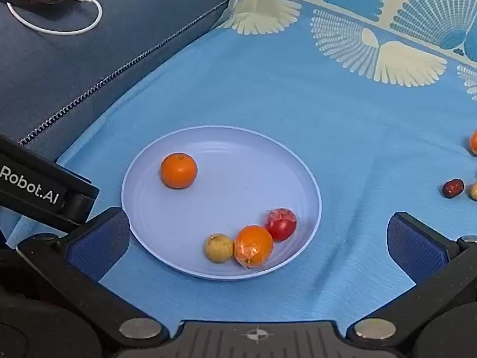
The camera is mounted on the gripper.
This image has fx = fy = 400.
Input: I need the width of the orange fruit @ (177, 170). Round it.
Output: 0.04 metres
Input: Depth of the dark wrinkled fruit @ (452, 189) from the viewer?
a: 0.24 metres
b: 0.44 metres
c: 0.13 metres
d: 0.80 metres
Output: b: 0.44 metres
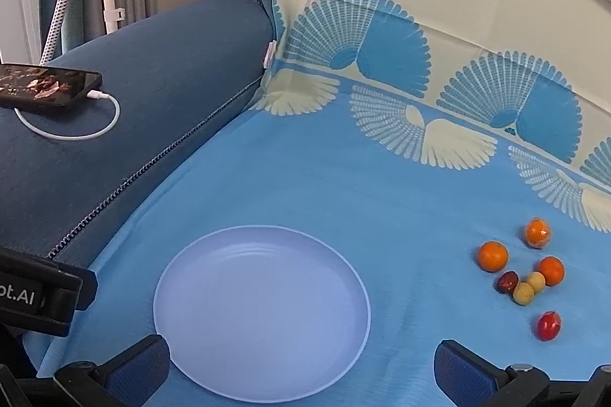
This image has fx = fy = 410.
Input: I need the width of the plate.
a: 0.20 metres
b: 0.32 metres
Output: a: 0.20 metres
Input: Depth of the plate from the viewer?
a: 0.38 metres
b: 1.05 metres
c: 0.53 metres
d: 0.75 metres
Output: a: 0.38 metres
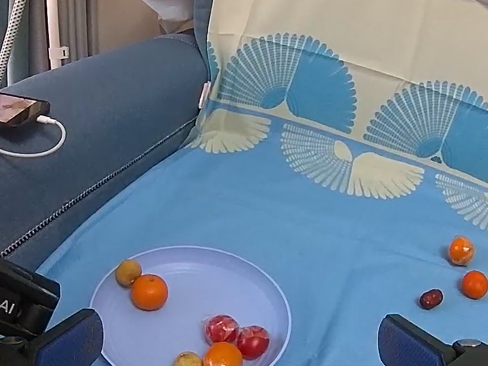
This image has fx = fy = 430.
Input: Depth of the orange fruit @ (148, 290) from the viewer?
a: 0.91 metres
b: 0.42 metres
Output: b: 0.42 metres
